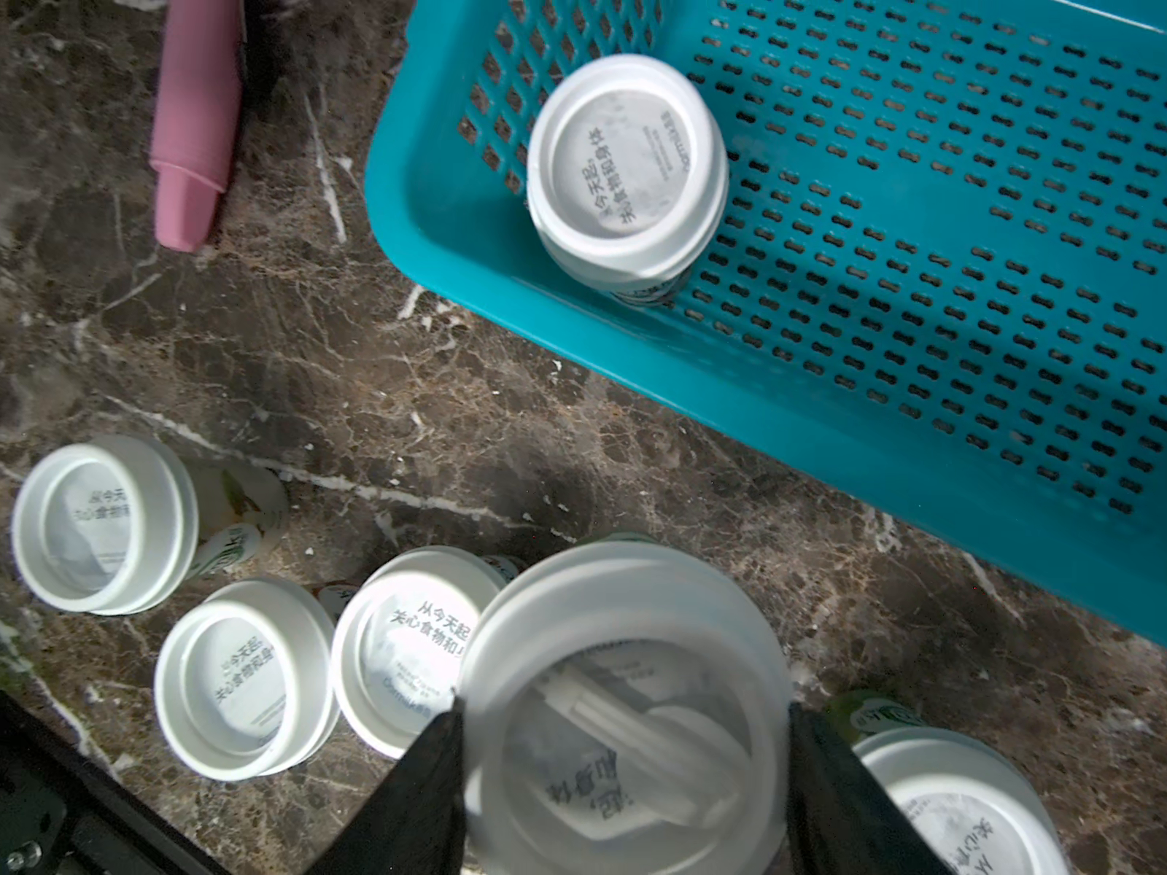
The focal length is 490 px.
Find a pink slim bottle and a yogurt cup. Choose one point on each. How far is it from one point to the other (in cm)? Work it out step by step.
Pink slim bottle: pixel (198, 95), depth ≈ 25.8 cm
Yogurt cup: pixel (625, 156), depth ≈ 17.6 cm
Difference across the image ≈ 23.7 cm
Depth difference = 25.8 - 17.6 = 8.2 cm
Straight-line distance = √(difference across the image² + depth difference²) = √(23.7² + 8.2²) = 25.1 cm
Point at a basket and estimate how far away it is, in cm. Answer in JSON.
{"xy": [1000, 311], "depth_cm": 22.0}
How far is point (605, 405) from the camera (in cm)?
24.6
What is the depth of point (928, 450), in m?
0.22
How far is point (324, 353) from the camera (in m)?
0.27
